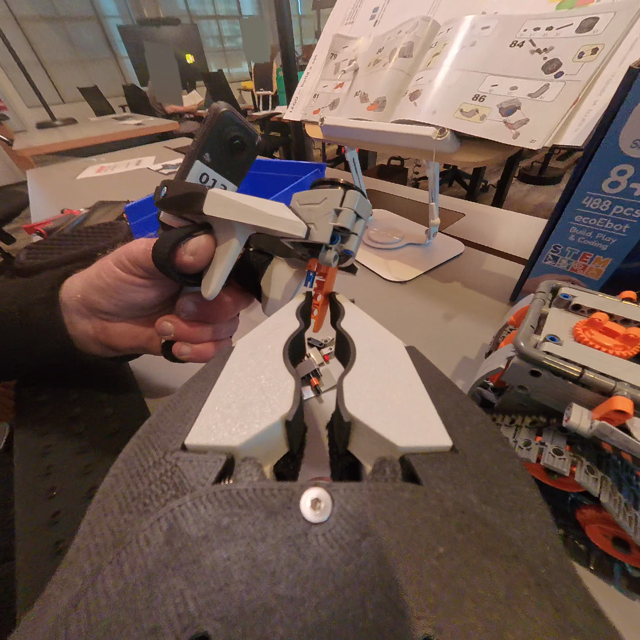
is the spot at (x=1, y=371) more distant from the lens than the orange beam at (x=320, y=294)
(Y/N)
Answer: Y.
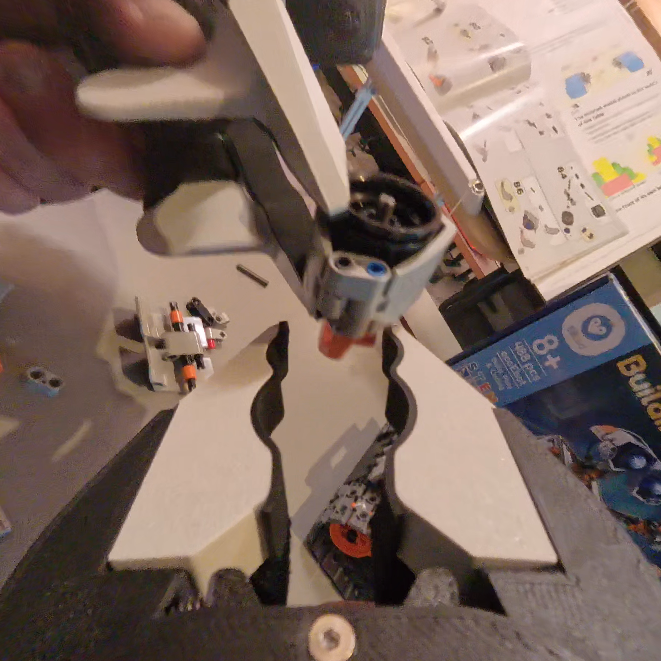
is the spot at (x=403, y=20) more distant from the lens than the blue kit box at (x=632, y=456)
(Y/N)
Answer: Y.
